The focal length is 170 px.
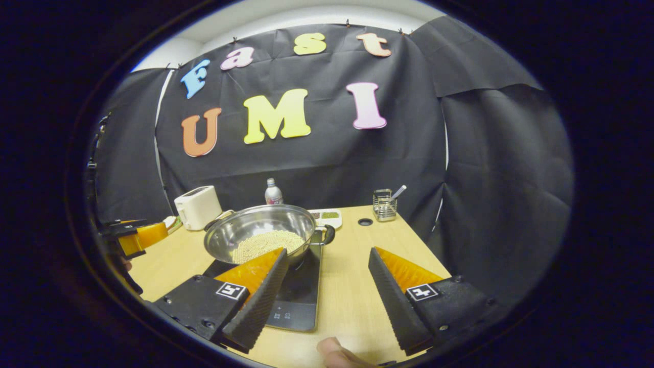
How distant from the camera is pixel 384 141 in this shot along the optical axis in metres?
0.741

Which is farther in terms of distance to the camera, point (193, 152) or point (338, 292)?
point (193, 152)

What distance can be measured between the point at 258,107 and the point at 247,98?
3.98 inches

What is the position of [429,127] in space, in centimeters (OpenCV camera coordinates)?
(53.3, -36.1, 68.6)

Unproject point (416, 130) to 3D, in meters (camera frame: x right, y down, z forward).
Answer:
(0.449, -0.335, 0.707)

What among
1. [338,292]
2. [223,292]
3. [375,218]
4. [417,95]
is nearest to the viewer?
[223,292]

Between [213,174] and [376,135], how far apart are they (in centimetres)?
90.4

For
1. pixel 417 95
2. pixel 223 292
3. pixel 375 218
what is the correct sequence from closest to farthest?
1. pixel 223 292
2. pixel 375 218
3. pixel 417 95

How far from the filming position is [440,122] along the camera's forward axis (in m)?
0.663

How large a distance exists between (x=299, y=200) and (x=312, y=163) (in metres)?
0.226

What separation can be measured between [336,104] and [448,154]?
0.660 m

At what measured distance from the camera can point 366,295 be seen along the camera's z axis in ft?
0.808

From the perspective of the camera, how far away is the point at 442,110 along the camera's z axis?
0.634 metres

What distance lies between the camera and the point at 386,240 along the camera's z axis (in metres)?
0.434

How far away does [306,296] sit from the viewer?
21.8 cm

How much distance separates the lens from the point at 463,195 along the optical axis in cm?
61.5

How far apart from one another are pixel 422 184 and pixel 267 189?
0.752 meters

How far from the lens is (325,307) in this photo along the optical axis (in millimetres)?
224

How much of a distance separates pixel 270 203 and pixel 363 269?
15.50 inches

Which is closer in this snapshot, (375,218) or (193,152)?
(375,218)

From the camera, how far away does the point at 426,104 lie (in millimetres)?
656

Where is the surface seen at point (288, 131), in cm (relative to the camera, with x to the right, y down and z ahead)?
(-19.6, -31.4, 75.3)
